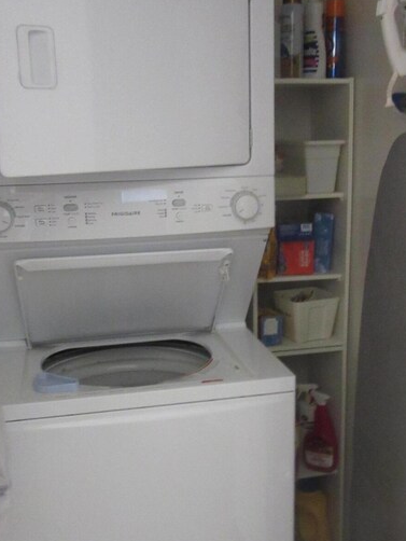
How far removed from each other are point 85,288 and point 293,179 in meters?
0.93

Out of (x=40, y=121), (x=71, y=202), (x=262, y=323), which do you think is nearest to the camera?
(x=40, y=121)

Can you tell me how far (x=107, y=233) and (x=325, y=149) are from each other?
992 millimetres

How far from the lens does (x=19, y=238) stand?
195cm

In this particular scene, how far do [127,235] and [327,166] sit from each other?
0.95 meters

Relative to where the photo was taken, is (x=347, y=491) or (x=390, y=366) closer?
(x=390, y=366)

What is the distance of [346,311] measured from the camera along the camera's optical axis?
264 centimetres

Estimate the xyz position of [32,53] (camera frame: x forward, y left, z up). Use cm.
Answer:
(163, 41, 52)

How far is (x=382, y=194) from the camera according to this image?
2.14 metres

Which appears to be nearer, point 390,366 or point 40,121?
point 40,121

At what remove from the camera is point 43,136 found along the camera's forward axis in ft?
5.40

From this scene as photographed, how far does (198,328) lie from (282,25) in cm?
120

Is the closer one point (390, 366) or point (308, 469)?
point (390, 366)

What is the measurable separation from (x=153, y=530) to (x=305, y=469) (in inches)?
42.6

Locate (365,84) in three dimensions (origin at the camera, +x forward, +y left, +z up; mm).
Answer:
(2457, -599, 681)

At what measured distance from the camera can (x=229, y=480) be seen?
6.14 ft

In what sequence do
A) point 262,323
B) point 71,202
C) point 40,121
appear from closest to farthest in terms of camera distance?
point 40,121 < point 71,202 < point 262,323

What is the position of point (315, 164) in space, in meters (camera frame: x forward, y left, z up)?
(2.55, -0.43, 0.41)

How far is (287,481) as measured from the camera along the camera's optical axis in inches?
75.7

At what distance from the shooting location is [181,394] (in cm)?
180

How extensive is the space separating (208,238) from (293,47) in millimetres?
926

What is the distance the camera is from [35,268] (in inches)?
77.9

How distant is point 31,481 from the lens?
1755 millimetres
